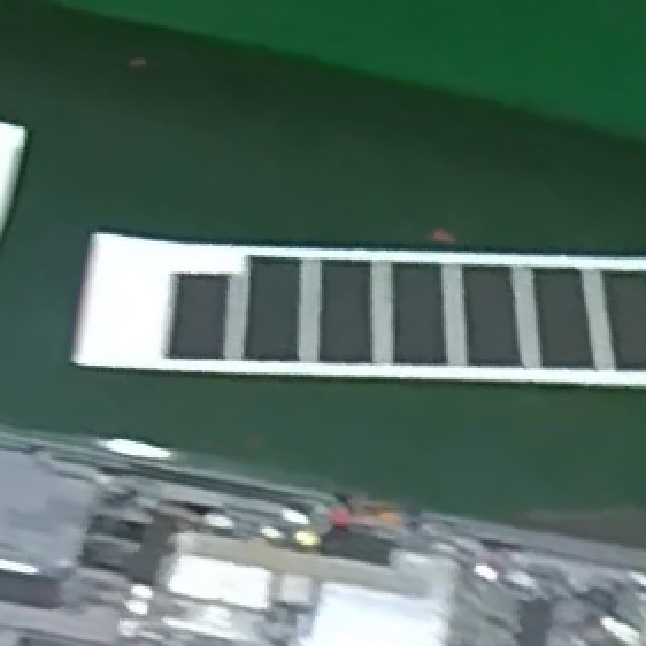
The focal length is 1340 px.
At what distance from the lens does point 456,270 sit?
1.678ft

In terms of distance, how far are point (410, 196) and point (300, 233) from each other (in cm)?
5.1

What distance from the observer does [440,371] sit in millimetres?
482

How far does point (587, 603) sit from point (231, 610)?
4.27 inches

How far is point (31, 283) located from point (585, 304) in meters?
0.207

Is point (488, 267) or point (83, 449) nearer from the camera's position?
point (83, 449)

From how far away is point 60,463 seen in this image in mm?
433

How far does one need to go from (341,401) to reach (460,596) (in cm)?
9.2

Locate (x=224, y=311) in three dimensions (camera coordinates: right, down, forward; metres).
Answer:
(-0.036, -0.004, 0.495)

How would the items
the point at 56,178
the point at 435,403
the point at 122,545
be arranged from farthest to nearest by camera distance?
1. the point at 56,178
2. the point at 435,403
3. the point at 122,545

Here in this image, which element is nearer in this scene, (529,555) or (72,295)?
(529,555)

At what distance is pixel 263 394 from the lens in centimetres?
47.6

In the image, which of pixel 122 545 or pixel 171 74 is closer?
pixel 122 545

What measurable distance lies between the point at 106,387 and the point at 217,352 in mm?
41

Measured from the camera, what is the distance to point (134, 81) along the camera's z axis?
1.866 ft

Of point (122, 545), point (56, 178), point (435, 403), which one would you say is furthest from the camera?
point (56, 178)

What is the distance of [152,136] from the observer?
54.9 centimetres

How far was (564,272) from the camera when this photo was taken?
0.511 m

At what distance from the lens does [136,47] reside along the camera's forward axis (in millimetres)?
586

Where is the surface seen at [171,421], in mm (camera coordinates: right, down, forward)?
(-53, 34, 470)

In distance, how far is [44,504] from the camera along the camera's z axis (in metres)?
0.426

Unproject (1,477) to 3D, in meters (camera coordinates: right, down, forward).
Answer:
(-0.102, 0.049, 0.430)
